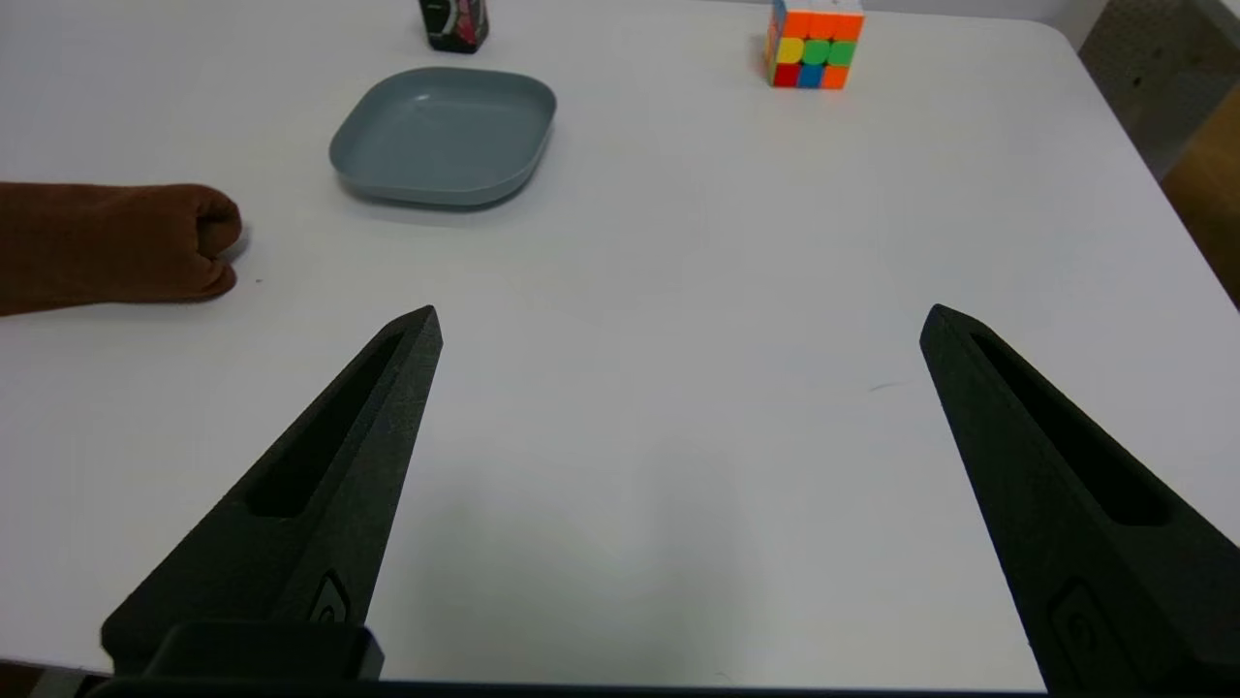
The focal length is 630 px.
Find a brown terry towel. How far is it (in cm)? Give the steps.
Location: (101, 243)
Edge pixels: (120, 187), (120, 301)
Size in the image = 301 − 187 = 114 px
Actual size ≈ 5.9 cm
Distance from the camera = focal length × actual size ÷ size in the image = 630 × 5.9 ÷ 114 = 32.6 cm
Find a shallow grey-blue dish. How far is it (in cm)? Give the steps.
Location: (441, 137)
Edge pixels: (340, 127), (544, 144)
Size in the image = √((544 − 340)² + (144 − 127)²) = 205 px
Actual size ≈ 13.2 cm
Distance from the camera = focal length × actual size ÷ size in the image = 630 × 13.2 ÷ 205 = 40.6 cm
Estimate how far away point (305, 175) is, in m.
0.410
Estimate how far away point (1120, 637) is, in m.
0.066
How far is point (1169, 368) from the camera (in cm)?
31.8
